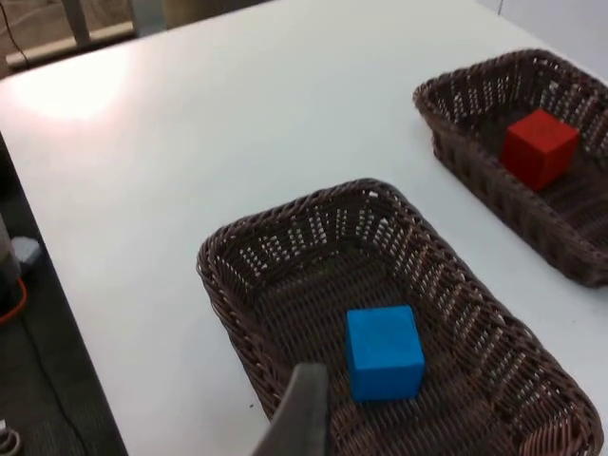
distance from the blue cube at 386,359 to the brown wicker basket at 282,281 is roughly 14.4cm
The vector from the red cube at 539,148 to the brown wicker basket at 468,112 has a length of 12.1cm.
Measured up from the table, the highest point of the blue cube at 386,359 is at 6.4cm.
